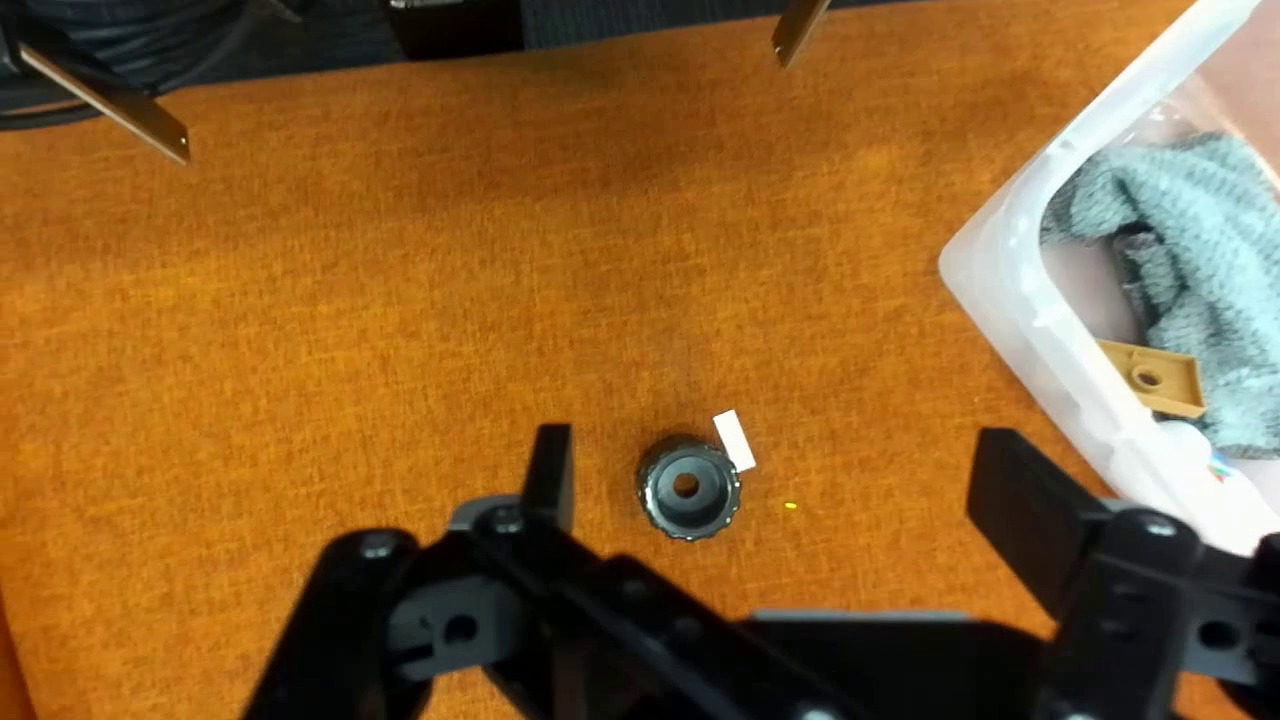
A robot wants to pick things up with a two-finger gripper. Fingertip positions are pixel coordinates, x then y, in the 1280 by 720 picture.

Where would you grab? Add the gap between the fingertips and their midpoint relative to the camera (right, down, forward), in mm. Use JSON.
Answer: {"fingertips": [[637, 532], [733, 440]], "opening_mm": 78, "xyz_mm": [26, 72, 431]}

